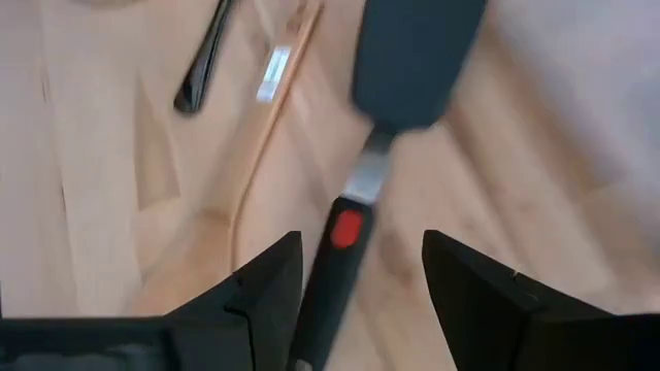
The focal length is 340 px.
Is it the case that the spot at pixel (367,308) lies farther from the camera than the spot at pixel (102,178)?
No.

Where along the depth axis is the spot at pixel (23,290), counting from the camera, in centimetres?
22.1 cm.

Is the spot at pixel (634,214) nearer than 40 cm to the camera or not?
Yes.

If I drew a straight line from the spot at pixel (367,308) to the spot at pixel (23,290), how long would it be, in centimetres?
23.0 cm.

Please report the distance between the lens and the spot at pixel (314,128). (Unit: centimetres)
23.4 cm.

From this vantage point, how far off is the spot at pixel (116,295), in centimetres?
21.4 cm.

What's the spatial distance between the spot at pixel (634,214) and the spot at pixel (102,178), in centimetres?
35.1 cm.

The spot at pixel (146,275) — depth, in centimetres?
21.4 cm.

